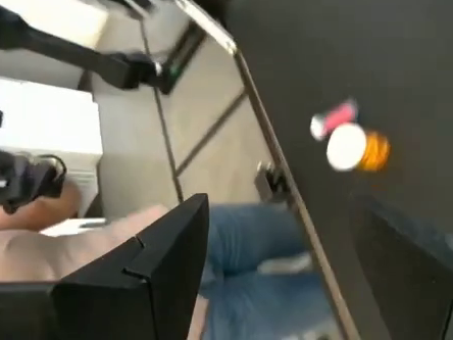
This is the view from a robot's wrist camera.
The estimated depth of the small orange bottle from the camera is 36.4 cm.
To grasp the small orange bottle, the gripper must open about 4.9 cm.
The maximum extent of the small orange bottle is roughly 7.5 cm.
